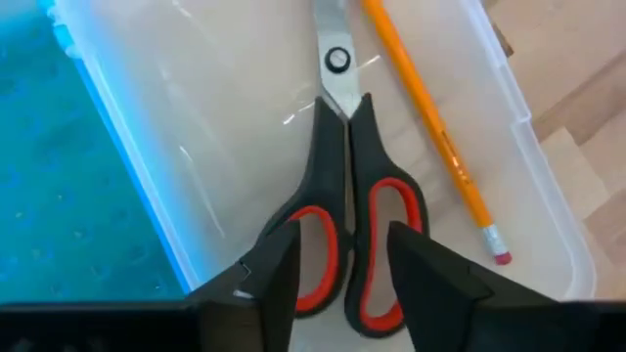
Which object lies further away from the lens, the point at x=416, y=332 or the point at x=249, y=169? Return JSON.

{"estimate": "point at x=249, y=169"}

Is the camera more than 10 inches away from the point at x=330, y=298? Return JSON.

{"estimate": false}

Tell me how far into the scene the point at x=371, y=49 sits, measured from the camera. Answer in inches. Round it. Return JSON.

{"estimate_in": 6}

